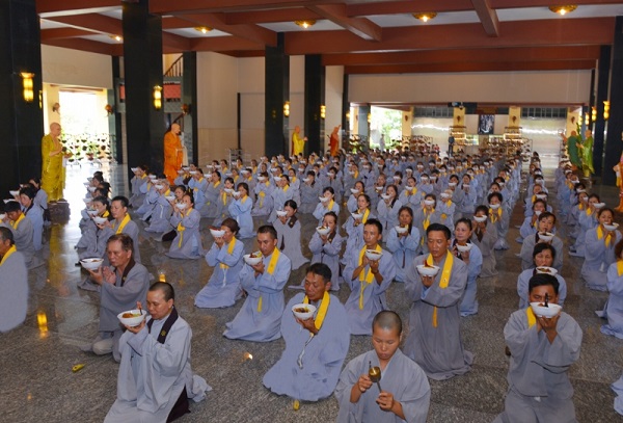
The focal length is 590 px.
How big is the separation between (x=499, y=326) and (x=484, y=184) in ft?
35.8

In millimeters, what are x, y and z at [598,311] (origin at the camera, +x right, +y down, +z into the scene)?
(3905, 1356, 8000)

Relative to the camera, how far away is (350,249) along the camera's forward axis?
8.47m

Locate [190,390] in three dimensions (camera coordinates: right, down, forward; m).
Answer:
(-1.09, 1.61, 5.29)

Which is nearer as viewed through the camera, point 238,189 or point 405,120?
point 238,189

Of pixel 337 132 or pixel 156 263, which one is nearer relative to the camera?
pixel 156 263

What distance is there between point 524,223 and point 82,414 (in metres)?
8.58

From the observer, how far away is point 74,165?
28234mm

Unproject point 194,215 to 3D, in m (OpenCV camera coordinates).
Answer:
(-2.14, 0.08, 10.77)

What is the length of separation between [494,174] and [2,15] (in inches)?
624

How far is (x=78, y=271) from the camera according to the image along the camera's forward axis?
31.7 ft

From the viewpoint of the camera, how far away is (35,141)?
15125mm

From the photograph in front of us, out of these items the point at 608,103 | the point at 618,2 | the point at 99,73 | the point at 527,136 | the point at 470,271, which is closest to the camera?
the point at 470,271

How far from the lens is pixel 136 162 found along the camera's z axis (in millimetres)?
17688

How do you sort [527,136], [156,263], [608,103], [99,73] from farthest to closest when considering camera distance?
[527,136]
[99,73]
[608,103]
[156,263]

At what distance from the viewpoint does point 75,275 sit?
941cm

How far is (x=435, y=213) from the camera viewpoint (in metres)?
11.0

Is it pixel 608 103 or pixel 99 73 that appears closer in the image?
pixel 608 103

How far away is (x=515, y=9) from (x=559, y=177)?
565 centimetres

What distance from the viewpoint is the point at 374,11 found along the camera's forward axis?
17234 millimetres

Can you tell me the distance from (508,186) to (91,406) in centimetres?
1314

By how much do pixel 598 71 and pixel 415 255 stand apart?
1902 centimetres

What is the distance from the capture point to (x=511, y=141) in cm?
3512
